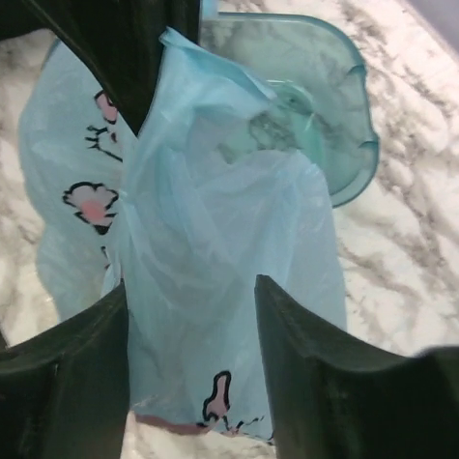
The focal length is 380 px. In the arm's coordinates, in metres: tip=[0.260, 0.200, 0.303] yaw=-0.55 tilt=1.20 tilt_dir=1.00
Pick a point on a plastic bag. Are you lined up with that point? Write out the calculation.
Plastic bag: pixel (180, 272)
Spot straight below the gripper: (198, 284)
Gap right in the image ~ -0.008 m
Gap up in the image ~ -0.001 m
Image right, in the arm's axes = (cos(yaw), sin(yaw)) = (cos(-0.55), sin(-0.55)) = (0.853, -0.523)
Image up, in the arm's axes = (-sin(yaw), cos(yaw)) = (0.523, 0.853)
Move = gap right * image right + gap up * image up = -0.008 * (0.853, -0.523) + (-0.001) * (0.523, 0.853) = (-0.007, 0.003) m
Goal = tip + move = (0.260, 0.200) + (-0.007, 0.003) = (0.253, 0.203) m
Length of the move = sqrt((-0.007)**2 + 0.003**2) = 0.008 m
Lined up (within 0.02 m)? 0.008 < 0.02, so yes
